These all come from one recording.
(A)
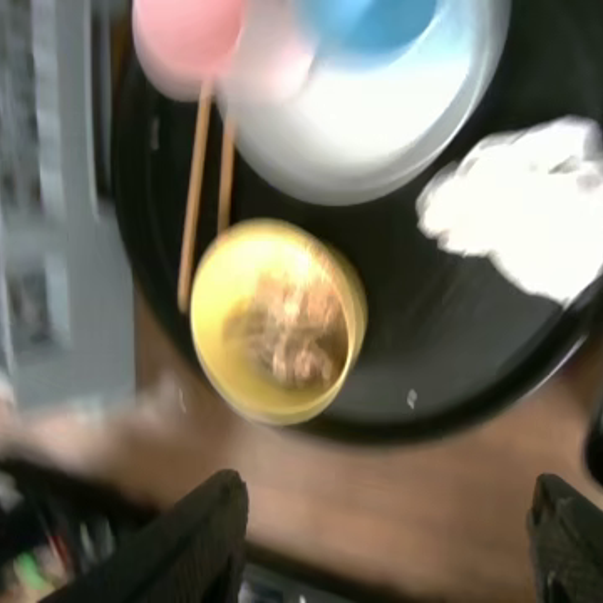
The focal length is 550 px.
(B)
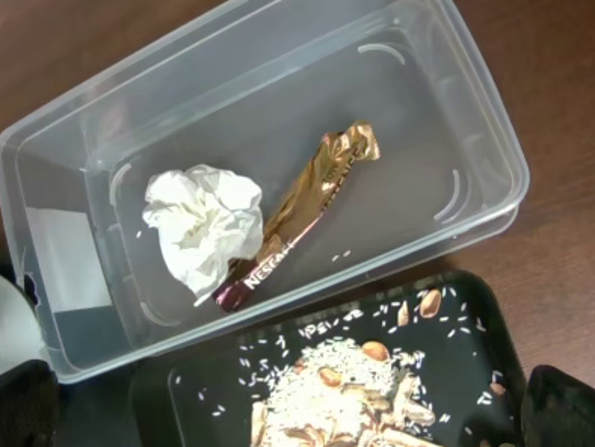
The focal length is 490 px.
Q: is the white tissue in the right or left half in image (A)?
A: Right.
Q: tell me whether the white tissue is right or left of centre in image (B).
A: Left.
